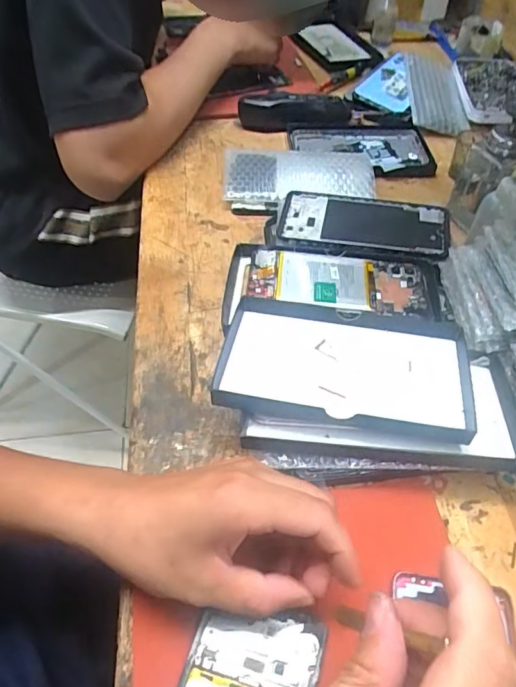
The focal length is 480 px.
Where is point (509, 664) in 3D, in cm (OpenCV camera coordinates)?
(7.6, 9.7, 13.1)

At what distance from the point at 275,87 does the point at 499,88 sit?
0.948 ft

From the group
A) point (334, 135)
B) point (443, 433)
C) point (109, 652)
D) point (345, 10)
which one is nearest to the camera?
point (443, 433)

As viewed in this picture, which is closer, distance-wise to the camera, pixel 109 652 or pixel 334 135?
pixel 109 652

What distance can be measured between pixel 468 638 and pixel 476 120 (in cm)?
64.0

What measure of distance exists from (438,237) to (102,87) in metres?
0.338

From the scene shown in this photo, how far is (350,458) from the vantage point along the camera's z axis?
309 mm

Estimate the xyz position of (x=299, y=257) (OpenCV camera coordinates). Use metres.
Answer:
(0.038, -0.076, 0.430)

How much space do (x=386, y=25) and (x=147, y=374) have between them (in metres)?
0.622

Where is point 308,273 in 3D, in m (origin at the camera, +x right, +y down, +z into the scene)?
(0.045, -0.060, 0.417)

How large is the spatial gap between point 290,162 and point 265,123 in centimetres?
10.8

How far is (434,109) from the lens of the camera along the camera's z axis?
24.17 inches

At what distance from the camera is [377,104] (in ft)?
2.019

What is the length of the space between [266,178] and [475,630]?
474mm

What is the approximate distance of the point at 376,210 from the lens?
0.464 m

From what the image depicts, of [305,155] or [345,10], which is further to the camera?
[345,10]

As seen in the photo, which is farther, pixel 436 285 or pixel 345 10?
pixel 345 10

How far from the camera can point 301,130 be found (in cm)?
60.3

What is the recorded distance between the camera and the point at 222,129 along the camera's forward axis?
2.055ft

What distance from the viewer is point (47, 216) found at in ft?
2.240

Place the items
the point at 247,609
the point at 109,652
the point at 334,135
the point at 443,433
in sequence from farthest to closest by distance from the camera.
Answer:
the point at 334,135
the point at 109,652
the point at 443,433
the point at 247,609

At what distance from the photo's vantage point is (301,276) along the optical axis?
415 millimetres

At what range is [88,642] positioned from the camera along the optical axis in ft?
1.230
